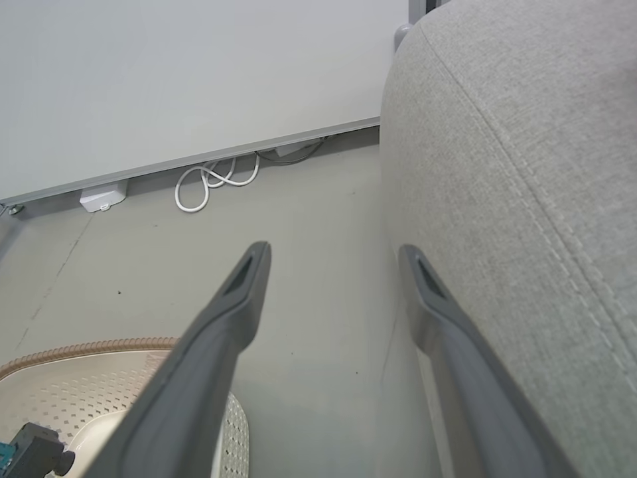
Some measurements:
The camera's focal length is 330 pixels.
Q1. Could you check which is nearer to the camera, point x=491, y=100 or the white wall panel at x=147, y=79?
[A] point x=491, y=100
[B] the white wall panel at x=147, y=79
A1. [A] point x=491, y=100

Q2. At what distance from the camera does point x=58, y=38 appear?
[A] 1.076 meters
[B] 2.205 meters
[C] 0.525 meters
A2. [C] 0.525 meters

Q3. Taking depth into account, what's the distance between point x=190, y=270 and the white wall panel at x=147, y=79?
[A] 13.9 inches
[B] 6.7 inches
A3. [A] 13.9 inches

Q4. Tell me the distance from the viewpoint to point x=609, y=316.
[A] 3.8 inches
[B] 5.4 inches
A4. [A] 3.8 inches

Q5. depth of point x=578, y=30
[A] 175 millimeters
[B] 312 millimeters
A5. [A] 175 millimeters

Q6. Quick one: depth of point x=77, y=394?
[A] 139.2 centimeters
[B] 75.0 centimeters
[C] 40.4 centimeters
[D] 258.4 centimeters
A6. [C] 40.4 centimeters

